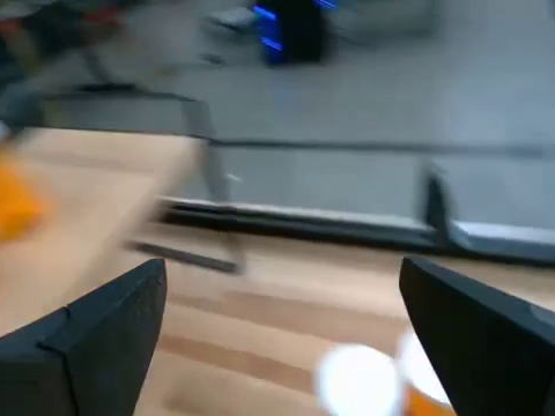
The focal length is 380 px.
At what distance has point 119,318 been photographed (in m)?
0.075

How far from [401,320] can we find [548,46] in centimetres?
275.9

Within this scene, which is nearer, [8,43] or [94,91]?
[8,43]

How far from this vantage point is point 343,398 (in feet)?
0.688

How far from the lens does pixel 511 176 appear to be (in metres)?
1.623

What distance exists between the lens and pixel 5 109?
116.26 inches

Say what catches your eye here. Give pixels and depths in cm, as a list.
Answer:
- white-capped bottle [362, 376]: 21.7 cm

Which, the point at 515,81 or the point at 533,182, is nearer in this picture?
the point at 533,182

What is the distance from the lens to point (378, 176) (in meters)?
1.767

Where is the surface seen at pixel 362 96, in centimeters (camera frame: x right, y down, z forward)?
(51.0, -67.6, 231.2)

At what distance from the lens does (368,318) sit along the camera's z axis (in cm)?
31.4

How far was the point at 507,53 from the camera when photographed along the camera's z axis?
2.385 metres

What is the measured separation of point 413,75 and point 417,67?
109 mm

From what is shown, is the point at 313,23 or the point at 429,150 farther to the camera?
the point at 313,23

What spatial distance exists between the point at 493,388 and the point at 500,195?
1.704 meters

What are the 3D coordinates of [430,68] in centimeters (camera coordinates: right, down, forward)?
(95.7, -87.5, 241.4)

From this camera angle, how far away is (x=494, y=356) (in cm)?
7.4

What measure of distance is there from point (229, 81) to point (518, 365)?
293.4 centimetres
